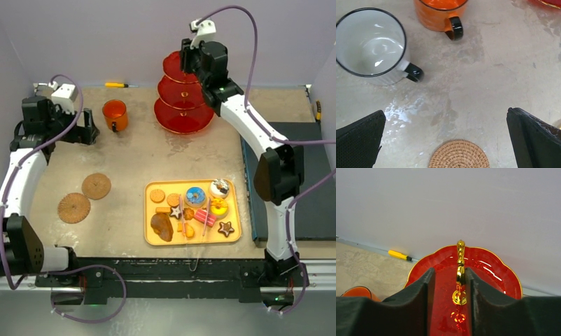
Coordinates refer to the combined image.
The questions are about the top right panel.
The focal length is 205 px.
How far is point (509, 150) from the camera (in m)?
0.346
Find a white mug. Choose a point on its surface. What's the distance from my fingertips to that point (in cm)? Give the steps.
Where the fingertips would meet: pixel (449, 113), depth: about 14.8 cm
White mug: pixel (369, 43), depth: about 33.4 cm
Ahead = object depth - fingertip depth = 33.4 - 14.8 = 18.6 cm
Right of the fingertips: about -14.0 cm
Down from the fingertips: about -8.2 cm
Distance = sqrt(ahead^2 + right^2 + down^2) = sqrt(18.6^2 + (-14.0)^2 + (-8.2)^2) = 24.7 cm
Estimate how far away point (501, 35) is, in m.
0.380
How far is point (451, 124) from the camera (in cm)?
33.8
